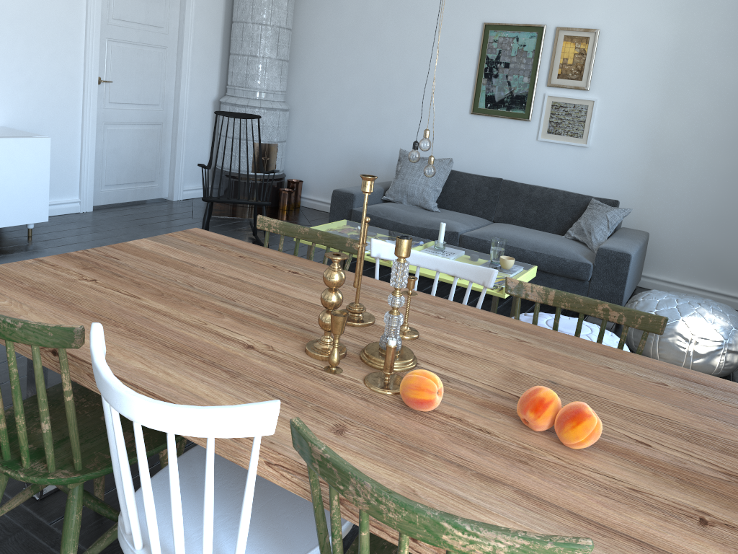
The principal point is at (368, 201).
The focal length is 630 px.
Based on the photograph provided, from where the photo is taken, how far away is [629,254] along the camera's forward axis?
164 inches

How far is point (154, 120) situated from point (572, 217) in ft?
12.8

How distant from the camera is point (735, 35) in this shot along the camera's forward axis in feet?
15.5

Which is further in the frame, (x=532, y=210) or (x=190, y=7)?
(x=190, y=7)

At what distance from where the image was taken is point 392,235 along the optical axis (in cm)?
1260

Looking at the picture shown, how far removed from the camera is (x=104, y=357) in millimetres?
1147

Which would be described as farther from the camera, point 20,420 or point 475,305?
point 475,305

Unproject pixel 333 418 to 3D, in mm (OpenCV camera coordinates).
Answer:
(-69, 421, 1234)

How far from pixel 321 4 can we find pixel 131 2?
188cm

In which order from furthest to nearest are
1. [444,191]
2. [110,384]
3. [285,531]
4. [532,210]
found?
[444,191] → [532,210] → [285,531] → [110,384]

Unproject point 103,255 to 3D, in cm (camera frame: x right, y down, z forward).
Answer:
(-87, 18, 207)

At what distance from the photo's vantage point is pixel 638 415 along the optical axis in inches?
55.2

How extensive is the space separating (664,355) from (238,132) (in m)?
4.39

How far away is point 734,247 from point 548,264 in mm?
1631

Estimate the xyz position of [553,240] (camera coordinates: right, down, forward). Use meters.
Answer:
(1.37, 0.29, 4.73)

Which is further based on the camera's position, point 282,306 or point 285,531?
point 282,306

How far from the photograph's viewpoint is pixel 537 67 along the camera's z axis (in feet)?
17.9

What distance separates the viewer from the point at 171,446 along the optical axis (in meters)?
1.04

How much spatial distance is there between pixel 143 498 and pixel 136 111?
205 inches

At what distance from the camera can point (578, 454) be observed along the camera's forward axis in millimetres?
1216

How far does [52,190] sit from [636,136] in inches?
189

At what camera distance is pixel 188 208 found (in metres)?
6.09

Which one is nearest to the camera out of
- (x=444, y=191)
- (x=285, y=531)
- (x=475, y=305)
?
(x=285, y=531)
